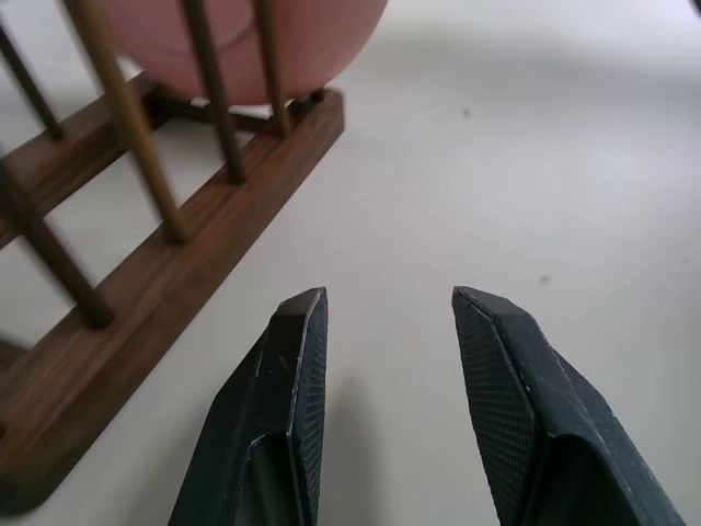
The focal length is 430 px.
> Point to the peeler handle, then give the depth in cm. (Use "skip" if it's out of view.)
skip
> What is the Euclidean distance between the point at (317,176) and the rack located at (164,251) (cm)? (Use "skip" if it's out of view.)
8.8 cm
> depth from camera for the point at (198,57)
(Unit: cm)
14.9 cm
